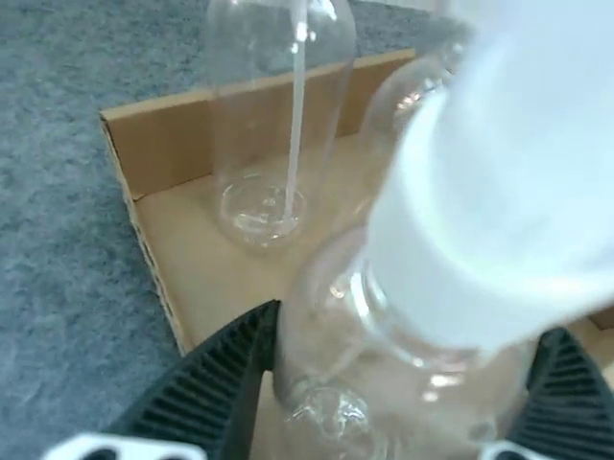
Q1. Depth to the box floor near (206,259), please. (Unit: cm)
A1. 16.9cm.

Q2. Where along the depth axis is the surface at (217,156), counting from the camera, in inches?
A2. About 6.6in.

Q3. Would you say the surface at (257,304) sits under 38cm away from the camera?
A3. yes

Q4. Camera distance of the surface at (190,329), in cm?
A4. I'd estimate 15.2cm.

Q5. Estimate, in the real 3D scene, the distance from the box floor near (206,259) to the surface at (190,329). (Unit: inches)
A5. About 1.1in apart.

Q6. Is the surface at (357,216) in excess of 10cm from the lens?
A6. yes

